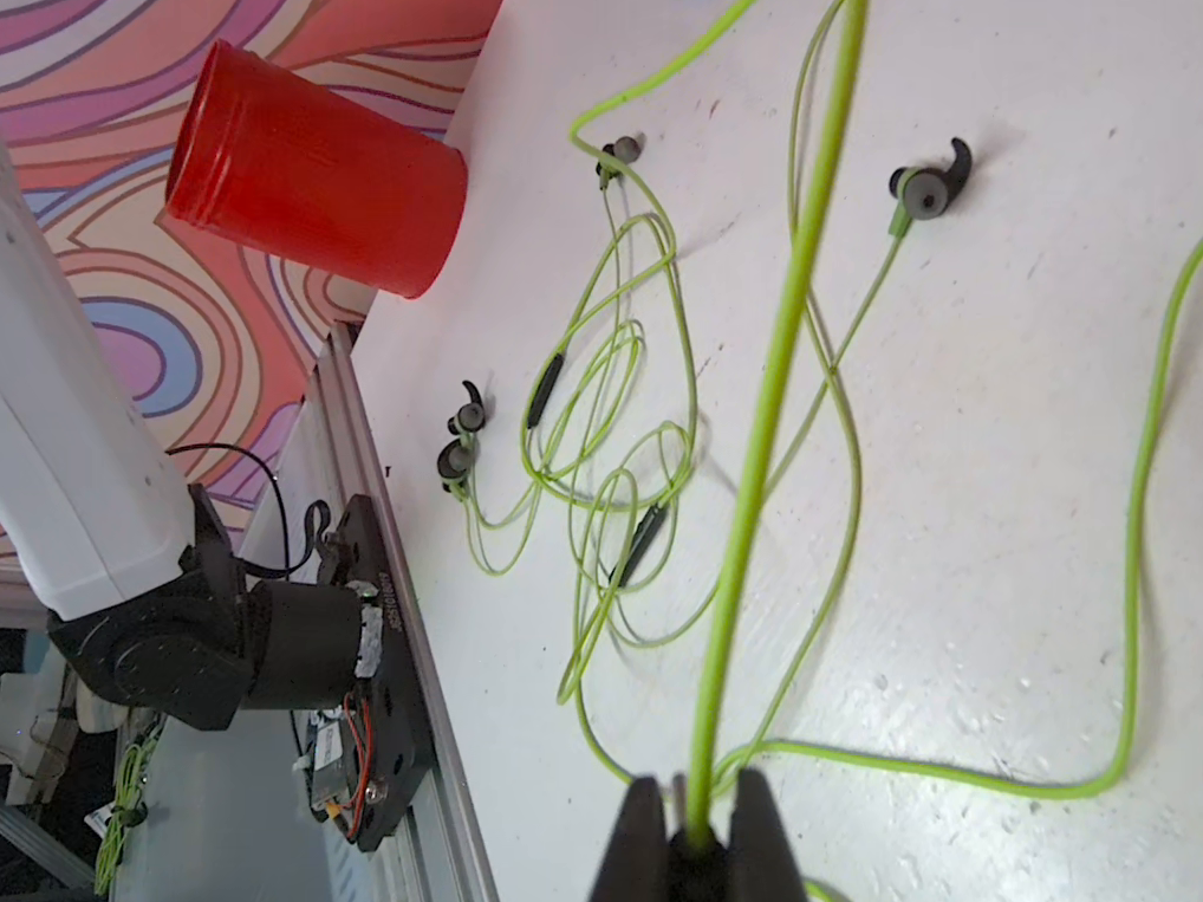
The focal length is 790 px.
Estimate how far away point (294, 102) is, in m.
0.472
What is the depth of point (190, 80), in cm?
56.1
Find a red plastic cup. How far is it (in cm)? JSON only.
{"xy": [299, 175], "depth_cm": 47.4}
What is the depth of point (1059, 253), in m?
0.213
